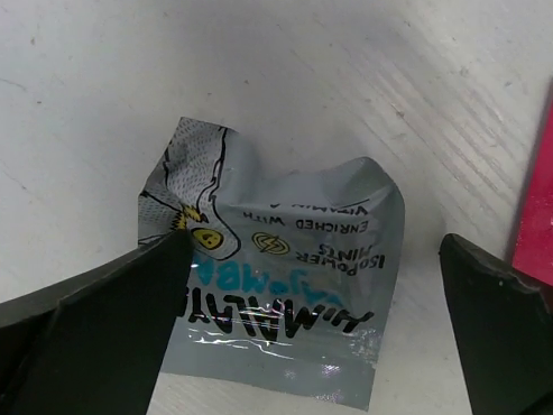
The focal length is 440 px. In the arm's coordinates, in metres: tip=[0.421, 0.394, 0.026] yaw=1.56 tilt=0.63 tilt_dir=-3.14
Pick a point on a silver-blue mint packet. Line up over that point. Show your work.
Silver-blue mint packet: pixel (284, 277)
Going straight down, the gripper lands at: (314, 242)
Offset right in the image ≈ -0.010 m
Offset up in the image ≈ -0.011 m
Image right, in the arm's axes = (cos(yaw), sin(yaw)) = (cos(1.56), sin(1.56)) = (0.011, 1.000)
Image up, in the arm's axes = (-sin(yaw), cos(yaw)) = (-1.000, 0.011)
Move = offset right · image right + offset up · image up = -0.010 · (0.011, 1.000) + (-0.011) · (-1.000, 0.011) = (0.011, -0.010) m
Target = tip + move = (0.421, 0.394) + (0.011, -0.010) = (0.432, 0.384) m
Distance to move = √(0.011² + (-0.010)²) = 0.015 m
Already lined up (within 0.02 m)? 0.015 < 0.02, so yes
